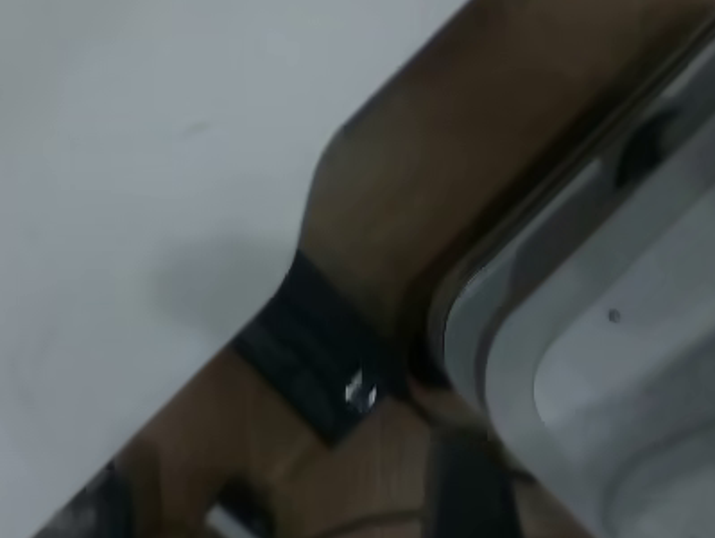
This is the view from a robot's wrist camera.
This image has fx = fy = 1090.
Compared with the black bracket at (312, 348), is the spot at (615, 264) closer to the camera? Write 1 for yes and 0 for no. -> 1
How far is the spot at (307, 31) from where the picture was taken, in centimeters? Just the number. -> 37.9
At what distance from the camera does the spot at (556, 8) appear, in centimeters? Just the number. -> 118.6
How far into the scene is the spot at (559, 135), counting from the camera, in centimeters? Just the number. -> 119.5
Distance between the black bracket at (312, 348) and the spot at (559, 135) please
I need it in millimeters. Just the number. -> 353
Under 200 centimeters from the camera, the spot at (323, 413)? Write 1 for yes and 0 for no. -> 1
